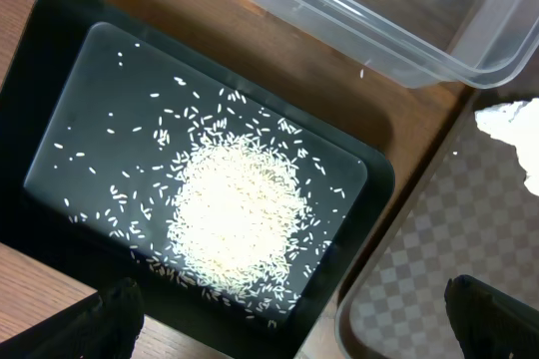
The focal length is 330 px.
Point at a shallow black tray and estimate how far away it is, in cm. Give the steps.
Location: (6, 217)
Opposite edges: (0, 96), (346, 269)
Span in the image = √((346 − 0)² + (269 − 96)²) = 387 px
Real span ≈ 27.5 cm
Distance from the camera = focal length × real span / span in the image = 330 × 27.5 / 387 = 23.4 cm
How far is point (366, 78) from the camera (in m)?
0.254
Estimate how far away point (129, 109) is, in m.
0.256
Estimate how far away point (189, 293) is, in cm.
27.5
